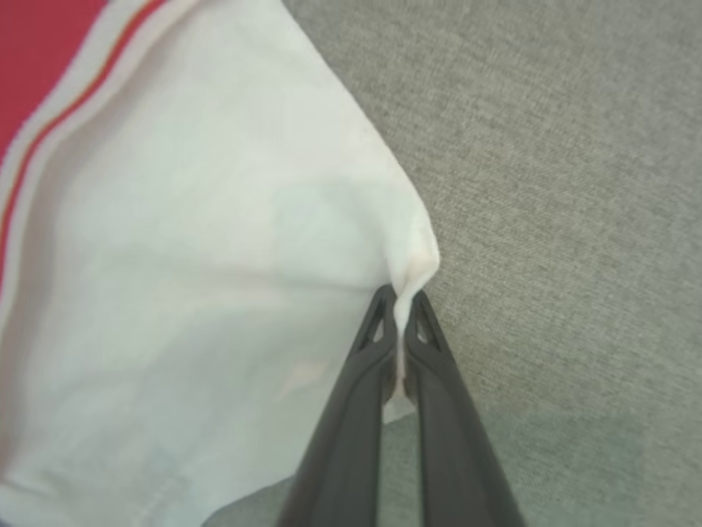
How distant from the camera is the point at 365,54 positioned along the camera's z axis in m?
0.096

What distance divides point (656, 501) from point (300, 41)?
0.578 ft

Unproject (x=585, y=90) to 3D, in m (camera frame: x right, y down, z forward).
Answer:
(0.066, -0.049, 0.094)

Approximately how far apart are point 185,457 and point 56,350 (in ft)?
0.169

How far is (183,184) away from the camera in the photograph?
0.108 metres

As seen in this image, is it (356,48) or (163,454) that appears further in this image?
(163,454)

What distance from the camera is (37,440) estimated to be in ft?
0.390

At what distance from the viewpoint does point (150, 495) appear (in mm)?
119

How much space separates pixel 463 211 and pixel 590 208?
0.037 metres

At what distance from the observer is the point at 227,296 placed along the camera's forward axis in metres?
0.113

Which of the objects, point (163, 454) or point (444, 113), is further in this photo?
point (163, 454)

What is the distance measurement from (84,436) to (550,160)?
0.166 meters

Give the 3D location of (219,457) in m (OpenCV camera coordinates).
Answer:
(-0.042, 0.063, 0.119)

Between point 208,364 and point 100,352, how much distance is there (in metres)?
0.033

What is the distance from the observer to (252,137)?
0.105 meters

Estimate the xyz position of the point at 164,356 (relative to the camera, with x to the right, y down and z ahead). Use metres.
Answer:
(-0.058, 0.029, 0.117)

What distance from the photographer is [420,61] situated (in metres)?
0.096

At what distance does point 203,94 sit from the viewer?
0.104 meters

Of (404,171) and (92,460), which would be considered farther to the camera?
(92,460)

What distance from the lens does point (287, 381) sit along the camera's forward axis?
11.4 cm

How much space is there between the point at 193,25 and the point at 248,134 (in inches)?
1.25
